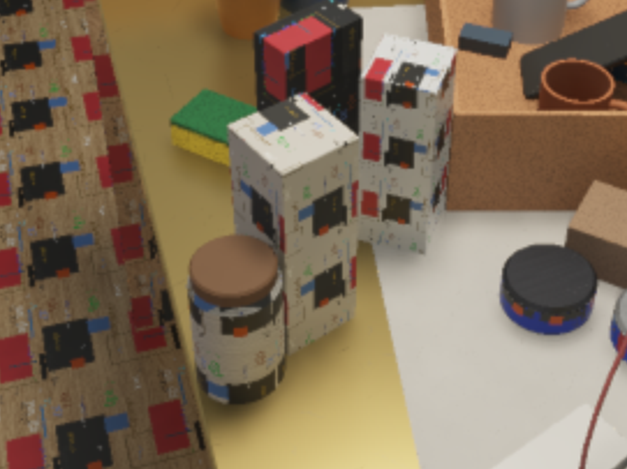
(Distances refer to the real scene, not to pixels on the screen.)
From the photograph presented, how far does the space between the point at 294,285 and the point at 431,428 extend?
15.7 centimetres

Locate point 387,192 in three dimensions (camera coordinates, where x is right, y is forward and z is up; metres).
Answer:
(0.066, 1.057, 0.037)

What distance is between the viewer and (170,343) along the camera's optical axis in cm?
195.6

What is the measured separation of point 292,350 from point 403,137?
200 millimetres

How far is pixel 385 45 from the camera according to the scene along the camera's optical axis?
1.010m

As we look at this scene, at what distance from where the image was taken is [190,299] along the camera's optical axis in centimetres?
91.6

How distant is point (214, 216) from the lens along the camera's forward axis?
1138 mm

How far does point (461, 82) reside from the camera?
4.192ft

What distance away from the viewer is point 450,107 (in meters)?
1.038

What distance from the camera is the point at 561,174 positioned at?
1100mm

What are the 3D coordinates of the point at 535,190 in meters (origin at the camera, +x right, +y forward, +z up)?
(0.211, 1.115, 0.041)

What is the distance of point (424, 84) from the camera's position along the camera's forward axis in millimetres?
970
